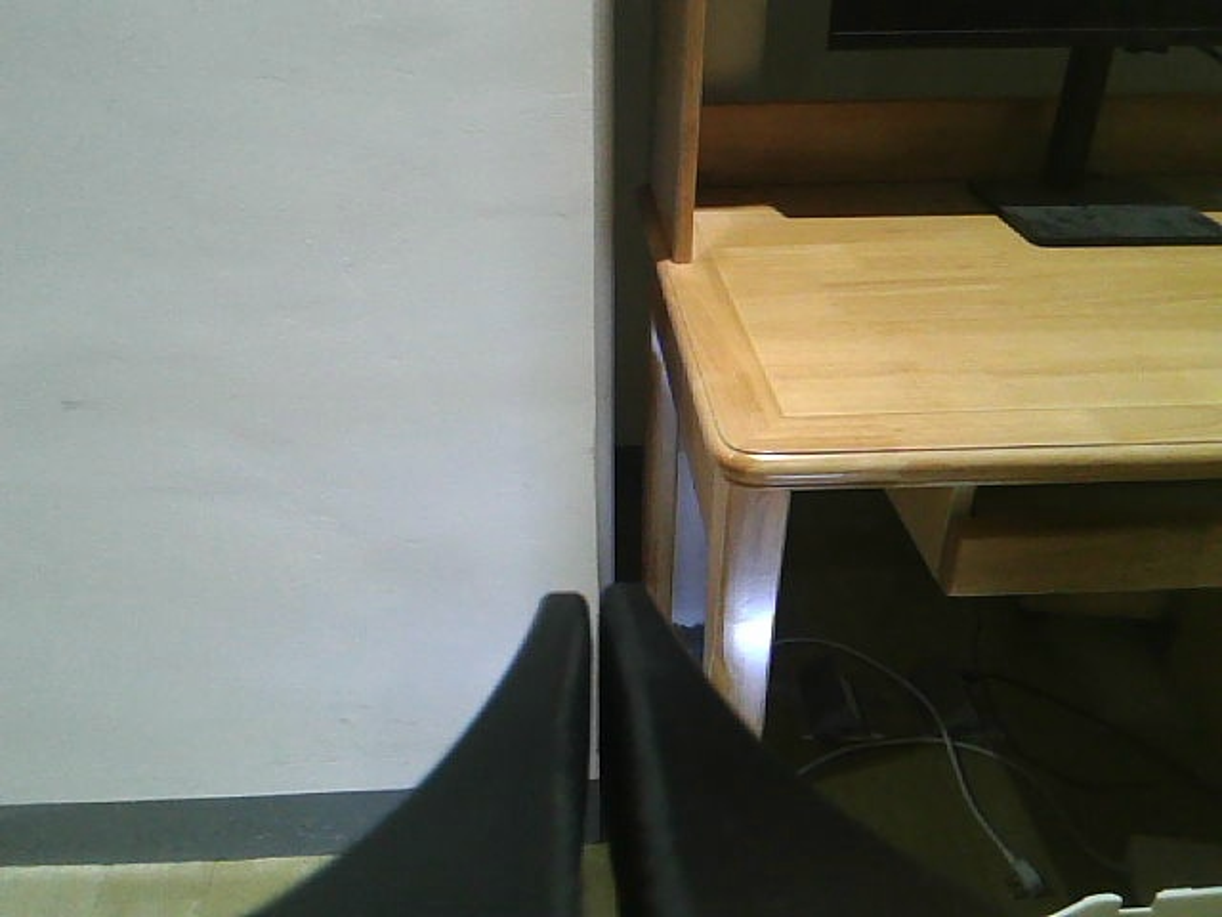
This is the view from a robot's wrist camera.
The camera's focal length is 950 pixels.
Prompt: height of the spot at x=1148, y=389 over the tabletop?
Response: 0mm.

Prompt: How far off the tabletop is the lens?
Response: 289mm.

